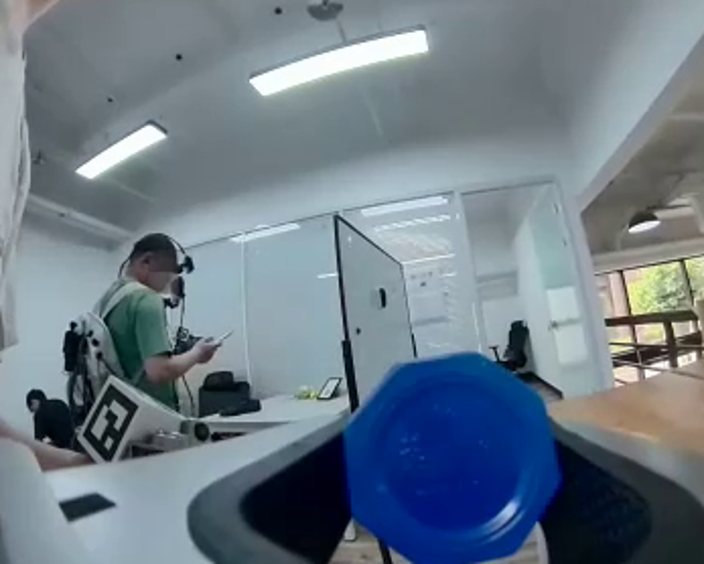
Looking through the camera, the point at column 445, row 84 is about 2.76 metres away.
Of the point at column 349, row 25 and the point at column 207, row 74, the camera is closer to the point at column 349, row 25.
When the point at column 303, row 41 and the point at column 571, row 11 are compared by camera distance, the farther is the point at column 303, row 41.
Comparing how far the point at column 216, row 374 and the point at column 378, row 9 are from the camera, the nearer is the point at column 378, row 9.
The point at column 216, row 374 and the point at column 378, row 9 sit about 3.63 metres from each other.
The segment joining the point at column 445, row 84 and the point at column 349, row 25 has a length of 1.16 metres.
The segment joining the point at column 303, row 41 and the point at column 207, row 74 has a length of 1.04 metres.
